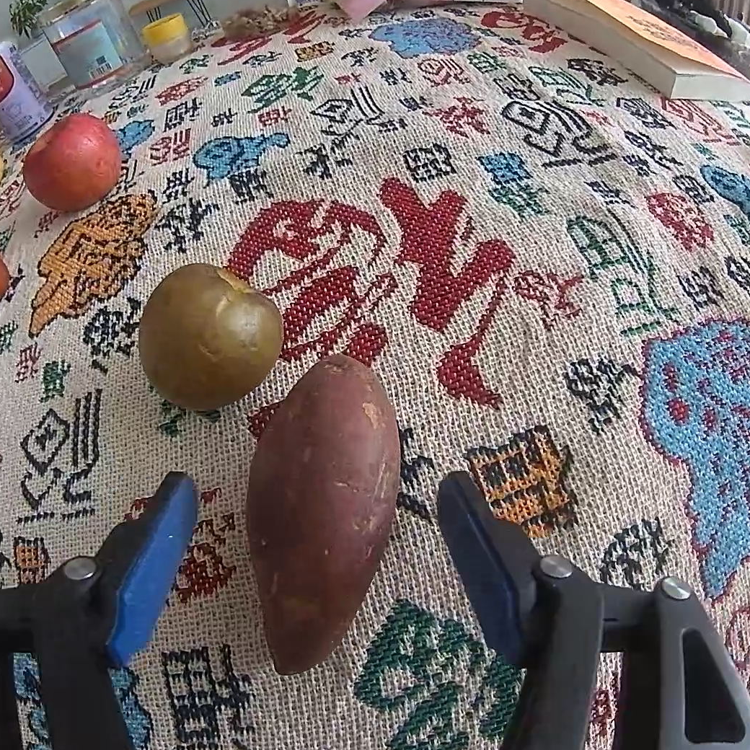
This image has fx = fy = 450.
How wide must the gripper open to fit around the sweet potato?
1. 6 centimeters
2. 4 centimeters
2
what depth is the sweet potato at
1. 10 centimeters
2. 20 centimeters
1
